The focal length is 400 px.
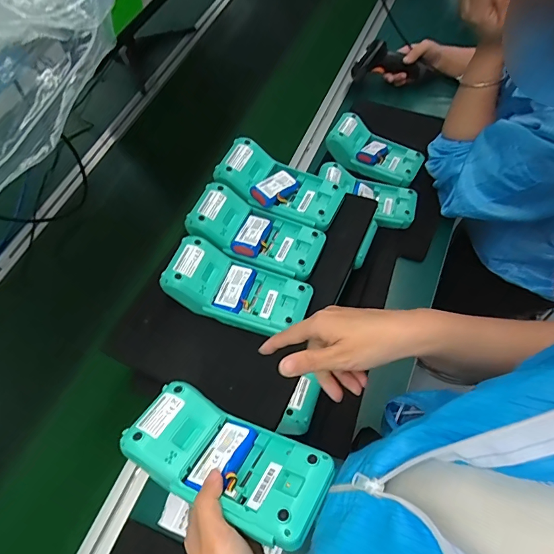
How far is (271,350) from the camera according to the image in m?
0.383

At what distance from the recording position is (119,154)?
950 millimetres

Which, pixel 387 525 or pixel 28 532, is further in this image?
pixel 28 532

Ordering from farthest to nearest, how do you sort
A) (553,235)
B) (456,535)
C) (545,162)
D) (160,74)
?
(160,74), (553,235), (545,162), (456,535)

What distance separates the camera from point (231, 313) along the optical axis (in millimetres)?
489

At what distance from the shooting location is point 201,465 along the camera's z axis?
0.339m

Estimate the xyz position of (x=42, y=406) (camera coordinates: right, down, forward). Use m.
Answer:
(-0.475, 0.266, 0.822)

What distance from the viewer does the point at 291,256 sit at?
0.522 m

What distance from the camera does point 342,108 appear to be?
3.014ft

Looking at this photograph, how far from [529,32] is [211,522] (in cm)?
69.3

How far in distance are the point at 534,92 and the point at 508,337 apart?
59.2 cm

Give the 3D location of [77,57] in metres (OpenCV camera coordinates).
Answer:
(-0.128, -0.140, 0.273)

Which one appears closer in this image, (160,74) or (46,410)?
(46,410)

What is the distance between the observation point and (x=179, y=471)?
332 millimetres

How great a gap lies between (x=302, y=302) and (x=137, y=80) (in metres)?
0.857

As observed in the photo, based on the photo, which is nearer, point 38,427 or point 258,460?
point 258,460

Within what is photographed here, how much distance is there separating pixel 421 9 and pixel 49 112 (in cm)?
117.6

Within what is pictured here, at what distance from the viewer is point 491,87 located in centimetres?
58.9

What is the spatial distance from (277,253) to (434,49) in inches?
23.47

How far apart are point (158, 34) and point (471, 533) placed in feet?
3.984

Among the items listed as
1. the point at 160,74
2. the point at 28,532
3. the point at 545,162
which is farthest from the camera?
the point at 160,74

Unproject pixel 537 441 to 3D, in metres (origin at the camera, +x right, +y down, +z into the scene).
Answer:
(0.116, 0.073, 0.171)

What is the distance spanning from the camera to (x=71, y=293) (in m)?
0.837
